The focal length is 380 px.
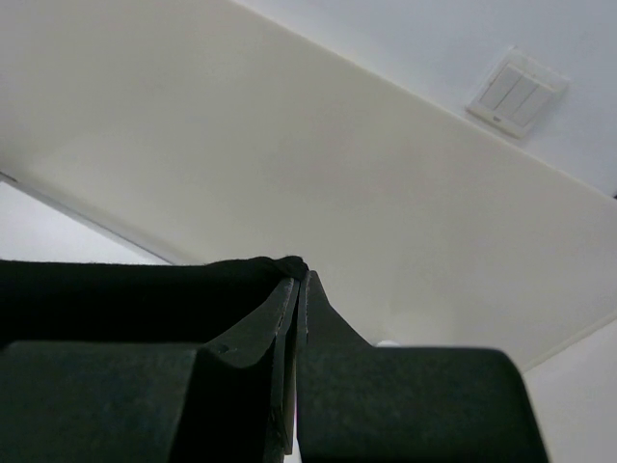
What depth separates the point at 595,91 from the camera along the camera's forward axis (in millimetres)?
454

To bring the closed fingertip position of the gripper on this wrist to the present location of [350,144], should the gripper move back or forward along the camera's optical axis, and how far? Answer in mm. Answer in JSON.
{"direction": "forward", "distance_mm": 401}

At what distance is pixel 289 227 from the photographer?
0.677 meters

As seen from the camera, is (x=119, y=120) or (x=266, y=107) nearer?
(x=266, y=107)

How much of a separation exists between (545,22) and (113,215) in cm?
82.4

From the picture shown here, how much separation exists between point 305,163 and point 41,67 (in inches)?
18.86

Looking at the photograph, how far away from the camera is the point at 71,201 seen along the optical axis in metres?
0.824

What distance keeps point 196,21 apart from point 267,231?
0.350 meters

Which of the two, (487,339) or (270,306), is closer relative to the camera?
(270,306)

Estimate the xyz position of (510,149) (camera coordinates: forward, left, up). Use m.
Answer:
(0.494, -0.254, 0.104)

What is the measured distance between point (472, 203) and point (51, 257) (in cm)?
77.6

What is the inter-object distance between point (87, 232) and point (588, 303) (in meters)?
0.947

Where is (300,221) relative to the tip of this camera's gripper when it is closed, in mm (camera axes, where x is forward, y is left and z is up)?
(513, 23, 32)

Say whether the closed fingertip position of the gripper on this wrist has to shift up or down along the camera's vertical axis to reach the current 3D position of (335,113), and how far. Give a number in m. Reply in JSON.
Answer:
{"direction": "up", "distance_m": 0.181}

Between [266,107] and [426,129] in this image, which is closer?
[426,129]

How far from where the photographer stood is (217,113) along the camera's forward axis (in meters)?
0.583

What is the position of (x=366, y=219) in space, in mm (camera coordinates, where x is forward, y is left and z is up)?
(617, -81, 15)

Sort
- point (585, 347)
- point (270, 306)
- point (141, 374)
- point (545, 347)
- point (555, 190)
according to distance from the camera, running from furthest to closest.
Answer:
1. point (545, 347)
2. point (585, 347)
3. point (555, 190)
4. point (270, 306)
5. point (141, 374)

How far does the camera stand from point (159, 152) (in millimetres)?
665

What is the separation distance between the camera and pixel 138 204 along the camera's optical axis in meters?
0.763

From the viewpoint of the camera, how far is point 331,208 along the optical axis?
62.6cm

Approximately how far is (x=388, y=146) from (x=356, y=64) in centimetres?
11.8

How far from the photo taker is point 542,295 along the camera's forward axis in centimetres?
60.2

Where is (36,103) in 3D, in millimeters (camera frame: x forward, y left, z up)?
(684, 514, 229)

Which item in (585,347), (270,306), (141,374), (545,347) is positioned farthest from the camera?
(545,347)

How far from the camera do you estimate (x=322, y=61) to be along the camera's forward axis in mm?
496

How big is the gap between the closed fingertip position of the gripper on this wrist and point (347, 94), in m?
0.417
